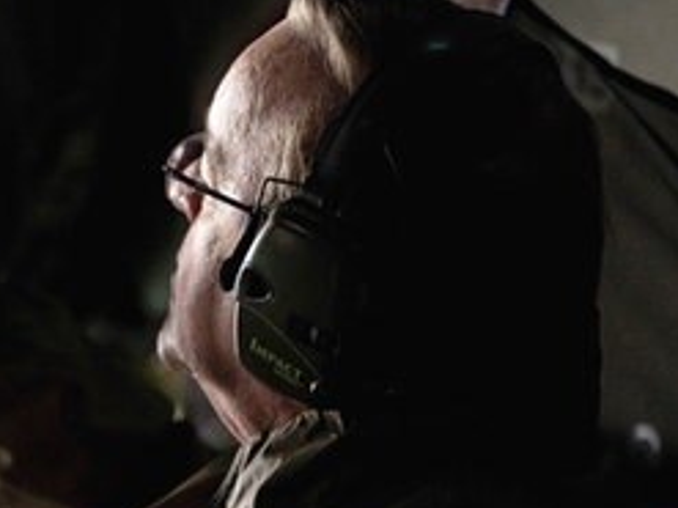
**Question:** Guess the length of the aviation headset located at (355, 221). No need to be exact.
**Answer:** 0.2m

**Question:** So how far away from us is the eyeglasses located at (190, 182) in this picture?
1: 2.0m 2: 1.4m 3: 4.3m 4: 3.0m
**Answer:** 1: 2.0m

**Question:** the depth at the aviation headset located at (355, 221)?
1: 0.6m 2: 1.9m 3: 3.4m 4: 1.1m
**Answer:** 2: 1.9m

